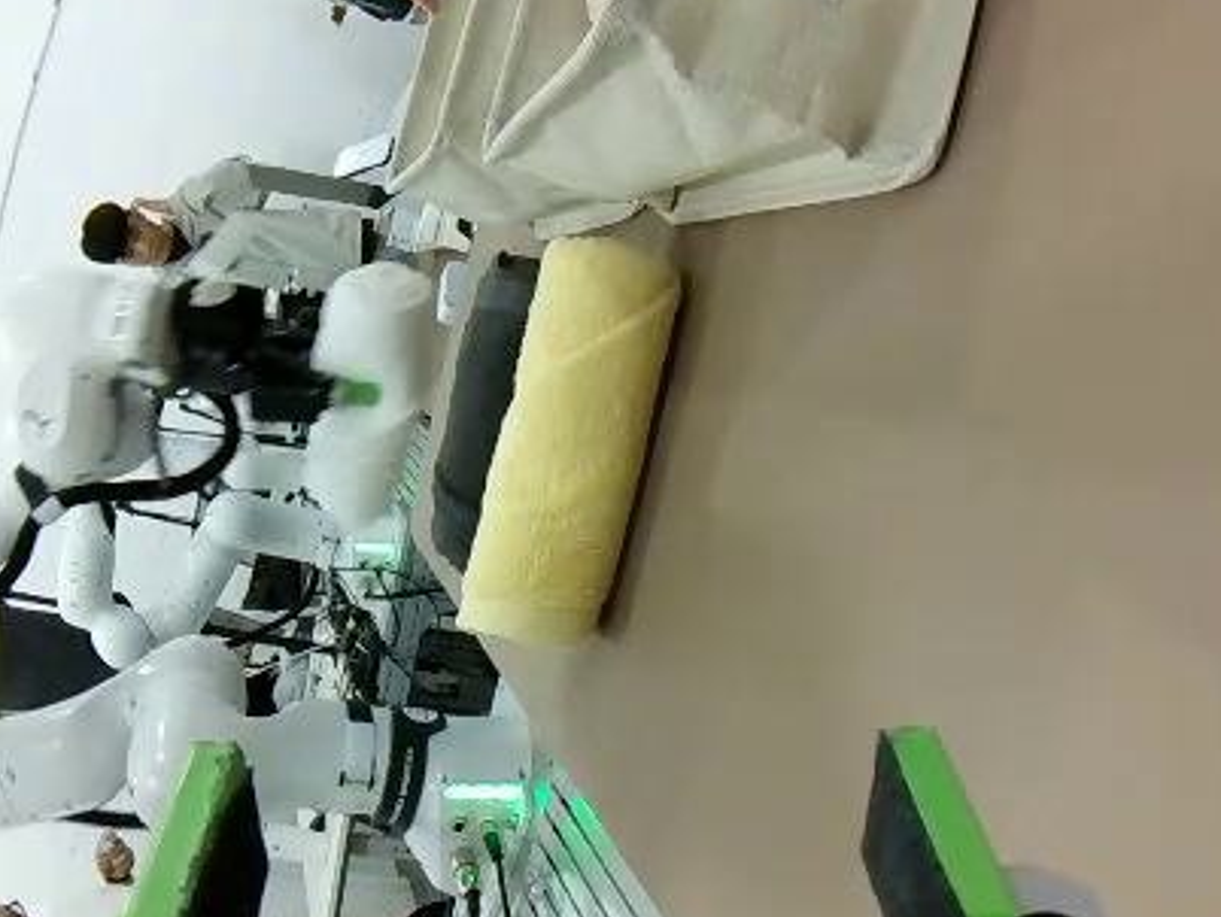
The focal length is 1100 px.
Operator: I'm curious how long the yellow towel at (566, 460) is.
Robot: 21.1 centimetres.
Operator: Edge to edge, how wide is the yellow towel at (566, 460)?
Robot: 7.4 centimetres.
